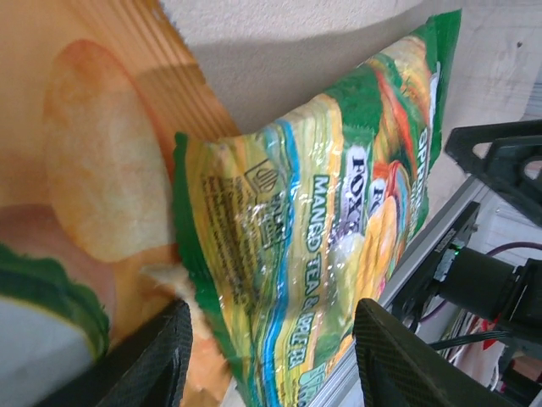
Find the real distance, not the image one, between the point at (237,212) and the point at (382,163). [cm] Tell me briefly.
roughly 5.5 centimeters
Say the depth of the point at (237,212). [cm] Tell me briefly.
Depth: 7.5 centimeters.
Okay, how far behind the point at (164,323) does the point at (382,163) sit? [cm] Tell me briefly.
2.6 centimeters farther.
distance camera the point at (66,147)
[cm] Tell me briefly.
It's 6.3 centimeters away.
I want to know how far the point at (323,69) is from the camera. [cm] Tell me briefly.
I'd estimate 12.0 centimeters.
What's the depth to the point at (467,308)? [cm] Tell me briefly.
About 33.3 centimeters.
